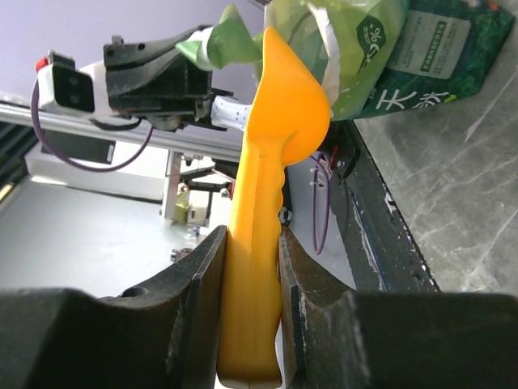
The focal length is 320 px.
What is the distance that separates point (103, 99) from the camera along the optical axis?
0.324m

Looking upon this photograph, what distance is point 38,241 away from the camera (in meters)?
2.785

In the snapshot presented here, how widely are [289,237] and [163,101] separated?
0.260 m

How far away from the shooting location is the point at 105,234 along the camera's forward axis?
297.7 cm

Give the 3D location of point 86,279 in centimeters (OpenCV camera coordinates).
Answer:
(-151.7, 73.1, 267.5)

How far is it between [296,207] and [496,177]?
512mm

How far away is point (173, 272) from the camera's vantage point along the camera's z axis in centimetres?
8.9

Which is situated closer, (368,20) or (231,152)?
(368,20)

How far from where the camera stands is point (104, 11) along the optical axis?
0.681 meters

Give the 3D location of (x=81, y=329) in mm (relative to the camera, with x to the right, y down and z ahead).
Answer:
(-21, 15, 35)

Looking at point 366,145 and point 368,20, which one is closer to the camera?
point 368,20

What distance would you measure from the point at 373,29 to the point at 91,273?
3.048 metres

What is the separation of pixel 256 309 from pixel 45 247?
3.316m

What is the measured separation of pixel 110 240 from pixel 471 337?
328.2cm

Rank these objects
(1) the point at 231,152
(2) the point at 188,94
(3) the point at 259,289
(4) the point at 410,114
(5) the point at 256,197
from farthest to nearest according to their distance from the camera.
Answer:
(1) the point at 231,152
(4) the point at 410,114
(2) the point at 188,94
(5) the point at 256,197
(3) the point at 259,289

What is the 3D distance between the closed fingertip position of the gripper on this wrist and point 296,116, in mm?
69

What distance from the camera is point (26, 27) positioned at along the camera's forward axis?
0.696 meters

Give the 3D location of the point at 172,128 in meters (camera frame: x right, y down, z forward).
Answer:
(-0.130, -0.090, 0.446)

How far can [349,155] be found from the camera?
49.1 cm

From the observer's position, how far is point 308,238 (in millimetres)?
628

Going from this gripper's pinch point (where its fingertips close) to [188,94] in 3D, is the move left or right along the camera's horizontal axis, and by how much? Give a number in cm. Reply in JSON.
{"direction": "left", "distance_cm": 7.2}

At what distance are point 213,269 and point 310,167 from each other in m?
0.603

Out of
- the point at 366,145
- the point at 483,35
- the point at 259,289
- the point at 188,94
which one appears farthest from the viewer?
the point at 366,145

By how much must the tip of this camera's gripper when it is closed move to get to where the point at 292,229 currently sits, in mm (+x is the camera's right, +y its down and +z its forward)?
(69, 67, 589)

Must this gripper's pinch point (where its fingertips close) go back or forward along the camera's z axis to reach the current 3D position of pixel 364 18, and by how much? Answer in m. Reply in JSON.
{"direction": "forward", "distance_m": 0.079}

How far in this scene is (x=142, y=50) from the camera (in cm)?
29.9

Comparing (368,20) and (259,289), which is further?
(368,20)
